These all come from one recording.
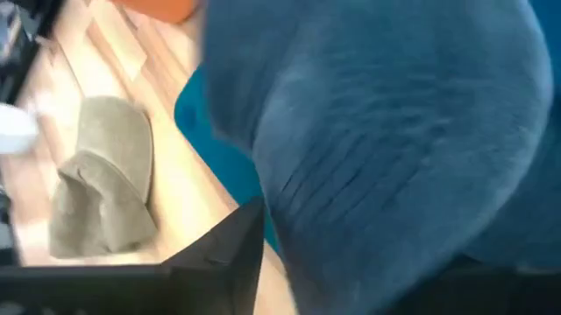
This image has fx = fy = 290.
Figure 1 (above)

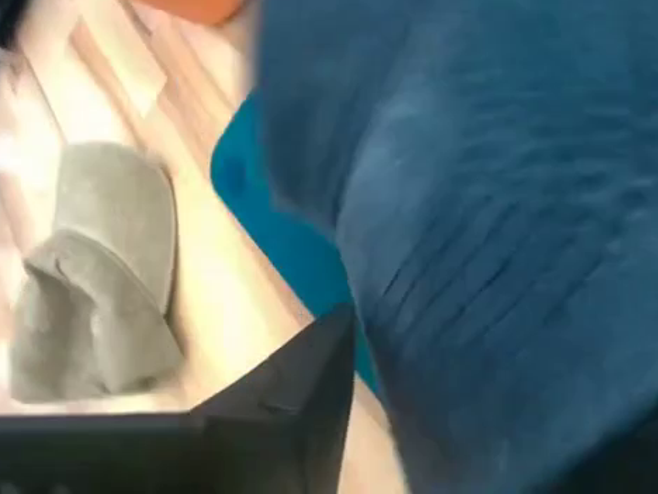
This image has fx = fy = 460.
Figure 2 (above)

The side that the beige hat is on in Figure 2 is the left.
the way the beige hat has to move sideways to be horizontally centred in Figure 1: right.
